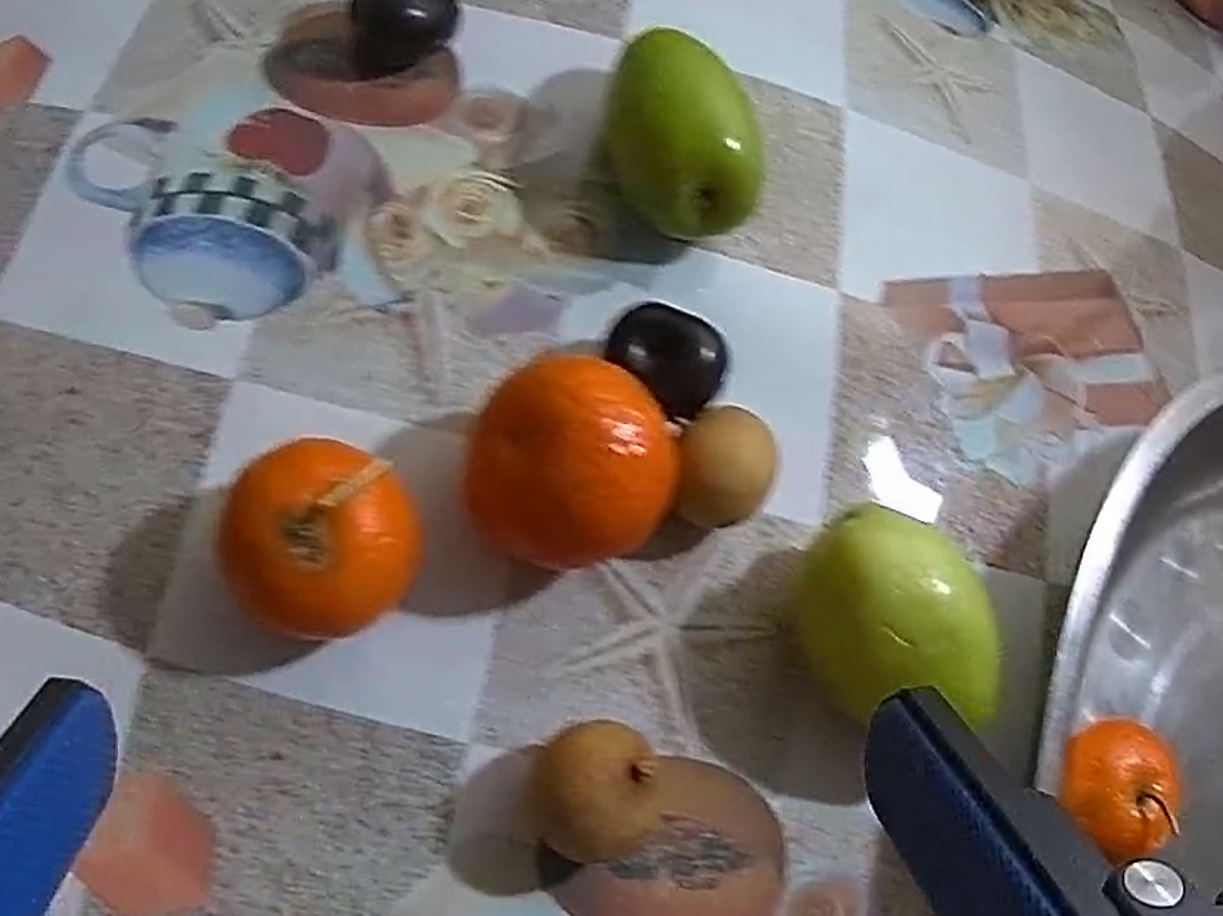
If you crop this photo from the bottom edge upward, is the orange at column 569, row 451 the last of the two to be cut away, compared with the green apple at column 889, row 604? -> Yes.
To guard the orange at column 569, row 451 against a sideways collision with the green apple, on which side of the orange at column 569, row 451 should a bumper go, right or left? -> Right.
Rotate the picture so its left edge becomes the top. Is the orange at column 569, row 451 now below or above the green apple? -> Above.
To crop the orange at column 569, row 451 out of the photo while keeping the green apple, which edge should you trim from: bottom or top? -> Top.
